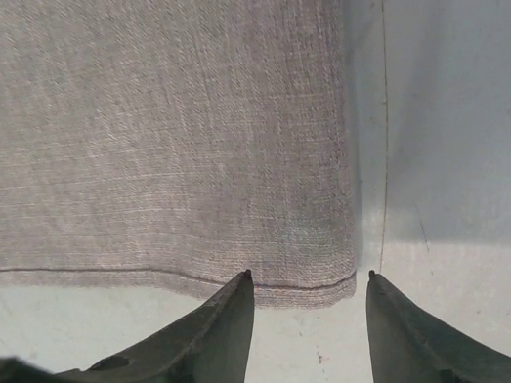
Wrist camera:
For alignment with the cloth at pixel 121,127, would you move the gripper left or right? That's left.
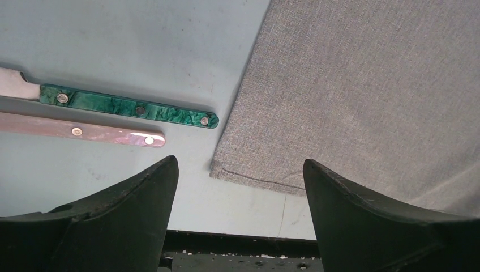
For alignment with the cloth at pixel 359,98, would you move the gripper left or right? That's right.
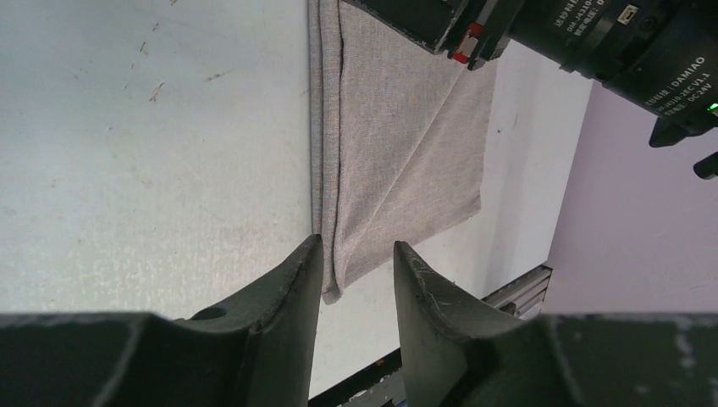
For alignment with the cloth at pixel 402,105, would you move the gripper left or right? That's right.
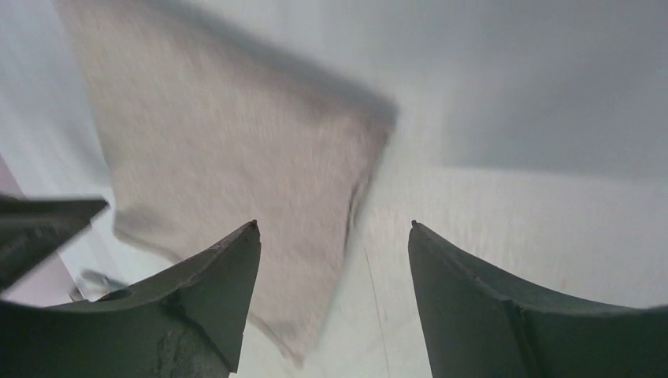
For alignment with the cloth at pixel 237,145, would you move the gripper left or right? That's left.
